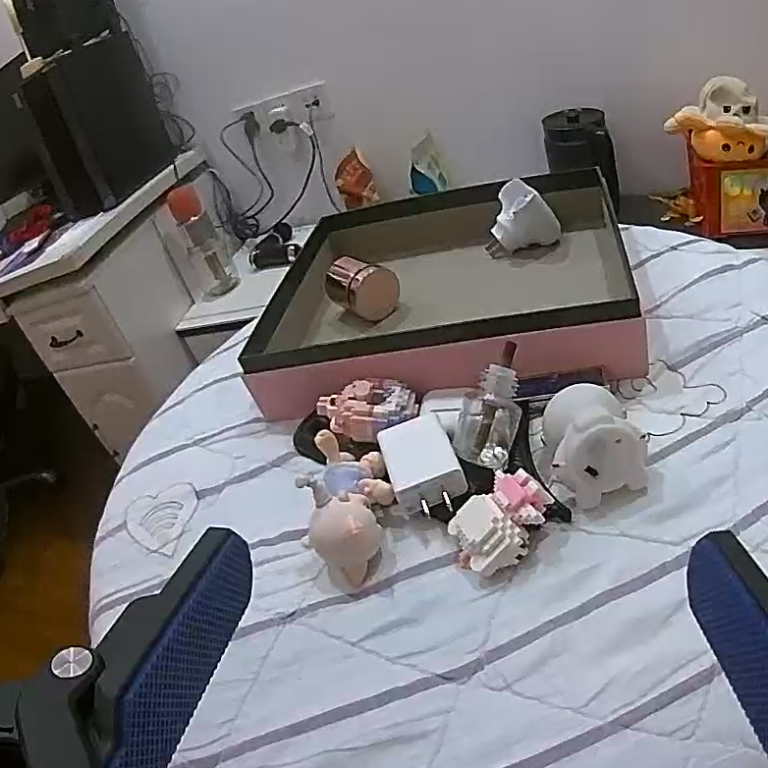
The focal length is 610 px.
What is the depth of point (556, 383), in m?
0.389
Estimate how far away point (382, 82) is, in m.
1.227
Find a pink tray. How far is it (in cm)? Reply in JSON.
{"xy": [446, 361], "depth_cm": 39.8}
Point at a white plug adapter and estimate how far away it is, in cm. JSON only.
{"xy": [524, 219], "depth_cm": 52.2}
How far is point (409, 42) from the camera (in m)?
1.159
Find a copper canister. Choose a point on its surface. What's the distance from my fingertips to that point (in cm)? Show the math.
Where the fingertips would meet: pixel (470, 543), depth ≈ 12.9 cm
Copper canister: pixel (362, 285), depth ≈ 49.1 cm
Forward = object depth - fingertip depth = 49.1 - 12.9 = 36.2 cm
Right of the fingertips ≈ -8.6 cm
Down from the fingertips ≈ -11.1 cm
Total distance = sqrt(forward^2 + right^2 + down^2) = sqrt(36.2^2 + (-8.6)^2 + (-11.1)^2) = 38.8 cm
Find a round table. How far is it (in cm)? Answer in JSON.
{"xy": [576, 646], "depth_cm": 25.8}
